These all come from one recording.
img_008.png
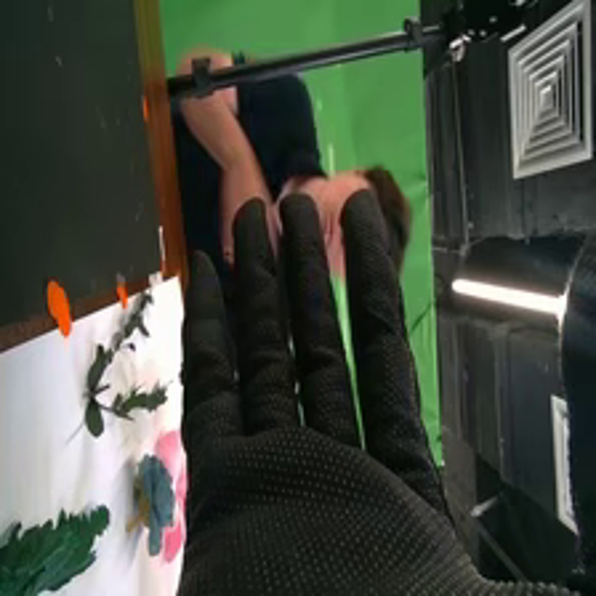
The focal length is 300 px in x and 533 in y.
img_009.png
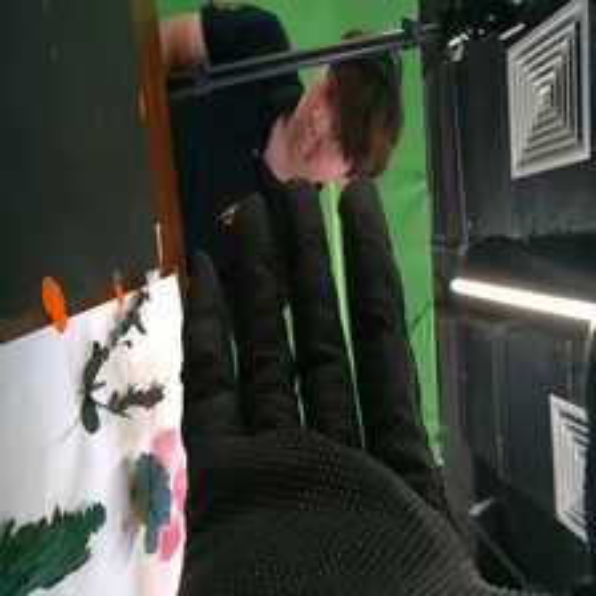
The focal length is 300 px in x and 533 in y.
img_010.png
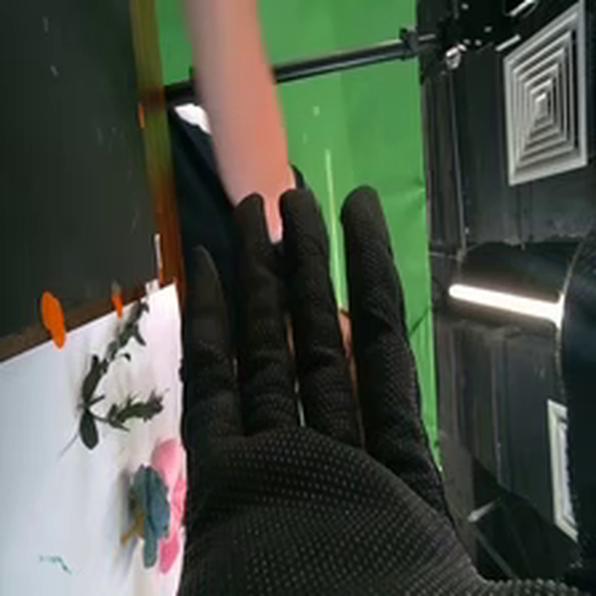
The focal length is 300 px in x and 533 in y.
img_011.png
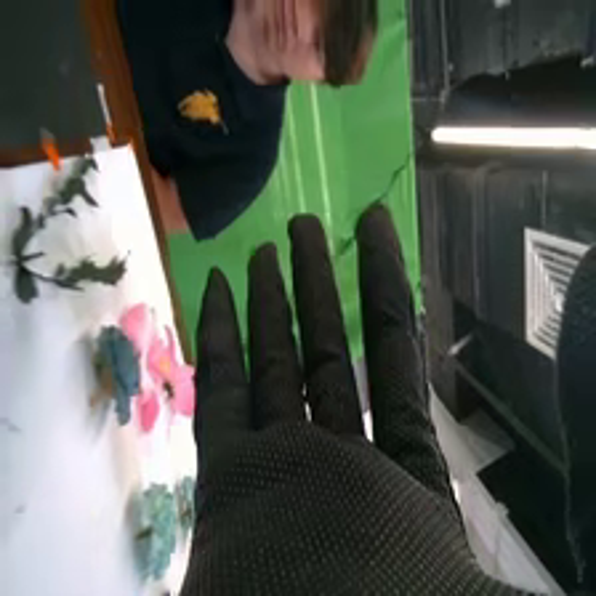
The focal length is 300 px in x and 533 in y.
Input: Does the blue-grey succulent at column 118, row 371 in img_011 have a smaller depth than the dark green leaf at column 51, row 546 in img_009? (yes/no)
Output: No.
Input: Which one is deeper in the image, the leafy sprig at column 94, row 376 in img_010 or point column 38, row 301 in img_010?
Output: leafy sprig at column 94, row 376 in img_010
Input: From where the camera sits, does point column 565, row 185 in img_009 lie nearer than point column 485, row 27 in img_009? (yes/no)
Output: No.
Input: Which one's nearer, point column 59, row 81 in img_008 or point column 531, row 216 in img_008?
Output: point column 59, row 81 in img_008
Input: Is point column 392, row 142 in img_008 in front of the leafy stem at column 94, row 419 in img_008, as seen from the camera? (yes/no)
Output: No.
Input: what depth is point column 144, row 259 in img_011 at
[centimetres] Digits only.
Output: 39
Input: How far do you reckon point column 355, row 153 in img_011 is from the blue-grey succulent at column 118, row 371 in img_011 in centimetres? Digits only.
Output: 131
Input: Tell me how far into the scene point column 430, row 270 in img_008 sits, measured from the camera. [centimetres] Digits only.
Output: 145
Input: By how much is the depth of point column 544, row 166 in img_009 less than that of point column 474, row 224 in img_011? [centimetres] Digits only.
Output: 42
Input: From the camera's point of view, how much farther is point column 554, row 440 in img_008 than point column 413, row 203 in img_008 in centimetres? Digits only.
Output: 22
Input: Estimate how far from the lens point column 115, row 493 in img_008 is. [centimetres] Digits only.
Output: 23
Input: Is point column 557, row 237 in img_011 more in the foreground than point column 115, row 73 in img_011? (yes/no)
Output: No.
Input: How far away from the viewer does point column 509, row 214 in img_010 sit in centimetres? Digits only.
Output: 182
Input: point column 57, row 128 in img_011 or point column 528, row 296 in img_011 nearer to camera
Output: point column 57, row 128 in img_011
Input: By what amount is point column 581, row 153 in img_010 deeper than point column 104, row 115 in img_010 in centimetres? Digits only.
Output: 115
